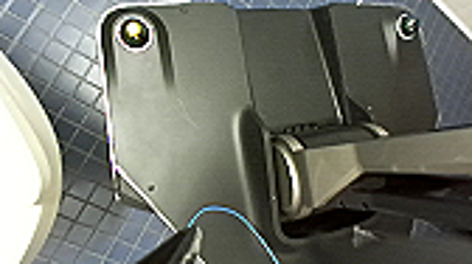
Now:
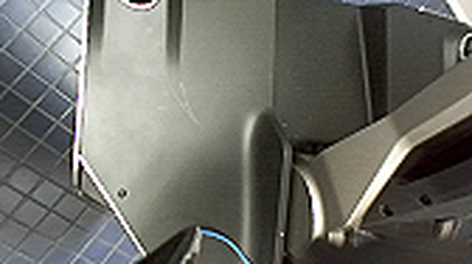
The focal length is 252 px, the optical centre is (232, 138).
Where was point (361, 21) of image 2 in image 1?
[312, 21]
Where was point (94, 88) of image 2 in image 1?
[117, 113]
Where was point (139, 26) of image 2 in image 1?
[140, 63]
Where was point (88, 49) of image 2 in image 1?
[108, 84]
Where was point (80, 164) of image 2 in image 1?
[116, 172]
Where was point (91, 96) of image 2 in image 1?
[117, 120]
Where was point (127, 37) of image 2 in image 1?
[134, 73]
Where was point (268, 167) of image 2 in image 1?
[255, 149]
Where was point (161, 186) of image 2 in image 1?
[178, 178]
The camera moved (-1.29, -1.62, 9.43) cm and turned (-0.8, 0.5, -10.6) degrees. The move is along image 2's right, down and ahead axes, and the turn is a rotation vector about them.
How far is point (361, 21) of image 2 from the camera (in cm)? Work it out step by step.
In image 1: (312, 21)
Lens distortion: small
Without the rotation = (312, 21) rotated by (0.8, -0.5, 10.6) degrees = (331, 34)
Parallax in x = 331 - 361 = -30 px
Pixels from centre = 331 - 232 = 99 px
Depth = (focal length · move right - pixels from centre · move ahead) / parallax = (252 · (-1.29) - 99 · 9.43) / (-30) = (-325.08 - 933.57) / (-30) = -1258.65 / (-30) = 42.0 cm
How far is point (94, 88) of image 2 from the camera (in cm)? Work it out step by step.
In image 1: (117, 113)
Lens distortion: small
Without the rotation = (117, 113) rotated by (0.8, -0.5, 10.6) degrees = (121, 88)
Parallax in x = 121 - 94 = 27 px
Pixels from centre = 121 - 232 = -111 px
Depth = (focal length · move right - pixels from centre · move ahead) / parallax = (252 · (-1.29) - (-111) · 9.43) / 27 = (-325.08 - (-1046.73)) / 27 = 721.65 / 27 = 26.7 cm
